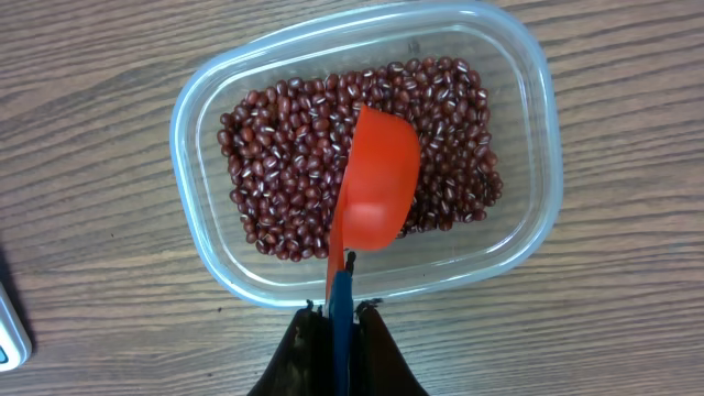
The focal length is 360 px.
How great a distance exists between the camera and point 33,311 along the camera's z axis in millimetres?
253

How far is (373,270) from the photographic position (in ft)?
0.758

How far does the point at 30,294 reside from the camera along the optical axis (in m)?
0.251

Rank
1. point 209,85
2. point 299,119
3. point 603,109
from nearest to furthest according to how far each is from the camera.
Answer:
point 209,85, point 299,119, point 603,109

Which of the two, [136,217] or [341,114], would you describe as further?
[136,217]

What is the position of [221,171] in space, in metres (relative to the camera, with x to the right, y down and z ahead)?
(-0.067, -0.013, 0.189)

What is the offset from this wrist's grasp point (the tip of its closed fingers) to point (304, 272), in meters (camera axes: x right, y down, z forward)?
(-0.029, 0.014, 0.135)

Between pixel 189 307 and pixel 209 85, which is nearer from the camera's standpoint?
pixel 209 85

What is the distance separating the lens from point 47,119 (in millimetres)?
230

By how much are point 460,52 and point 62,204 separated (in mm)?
272

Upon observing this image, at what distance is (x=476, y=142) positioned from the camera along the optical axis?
0.184 m

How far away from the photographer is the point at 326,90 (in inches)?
6.96

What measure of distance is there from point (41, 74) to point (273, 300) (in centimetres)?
21.5

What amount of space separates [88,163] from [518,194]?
0.276m

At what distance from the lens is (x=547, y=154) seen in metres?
0.143

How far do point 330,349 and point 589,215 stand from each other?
209mm

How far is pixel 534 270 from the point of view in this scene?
224 mm

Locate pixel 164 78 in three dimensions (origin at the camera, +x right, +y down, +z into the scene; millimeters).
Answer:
(-115, -73, 220)

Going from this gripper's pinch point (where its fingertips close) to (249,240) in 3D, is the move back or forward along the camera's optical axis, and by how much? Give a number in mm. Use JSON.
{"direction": "forward", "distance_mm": 86}

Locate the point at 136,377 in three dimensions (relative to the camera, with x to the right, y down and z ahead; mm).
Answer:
(-153, 131, 256)

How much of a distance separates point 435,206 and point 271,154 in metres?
0.090

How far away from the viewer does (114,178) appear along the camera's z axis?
23.3cm

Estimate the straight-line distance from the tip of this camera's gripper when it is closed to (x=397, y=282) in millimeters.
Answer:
64

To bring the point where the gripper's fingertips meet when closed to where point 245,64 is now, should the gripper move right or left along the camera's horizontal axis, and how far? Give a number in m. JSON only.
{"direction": "left", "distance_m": 0.042}

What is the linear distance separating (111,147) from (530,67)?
24.3 centimetres

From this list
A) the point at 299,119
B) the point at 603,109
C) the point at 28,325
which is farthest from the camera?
the point at 28,325

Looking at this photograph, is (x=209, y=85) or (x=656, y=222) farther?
(x=656, y=222)
